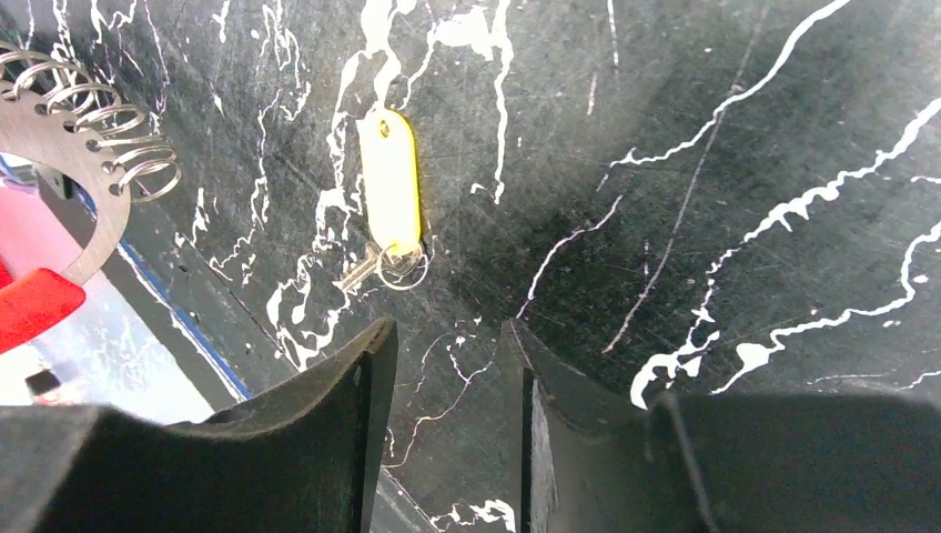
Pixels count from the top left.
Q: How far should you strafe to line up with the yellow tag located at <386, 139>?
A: left: 1.9 centimeters
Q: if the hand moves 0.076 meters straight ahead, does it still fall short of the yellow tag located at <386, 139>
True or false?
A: false
